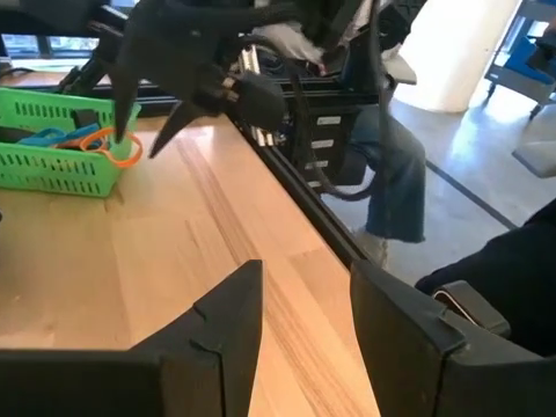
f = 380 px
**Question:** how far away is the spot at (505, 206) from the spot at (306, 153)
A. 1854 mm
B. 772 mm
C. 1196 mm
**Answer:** A. 1854 mm

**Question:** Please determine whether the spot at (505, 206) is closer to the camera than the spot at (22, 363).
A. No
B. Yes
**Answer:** A. No

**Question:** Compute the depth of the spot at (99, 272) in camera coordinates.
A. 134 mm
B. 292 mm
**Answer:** B. 292 mm

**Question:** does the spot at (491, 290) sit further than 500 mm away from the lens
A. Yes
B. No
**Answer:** A. Yes

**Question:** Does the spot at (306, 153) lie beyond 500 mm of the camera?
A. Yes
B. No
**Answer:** A. Yes

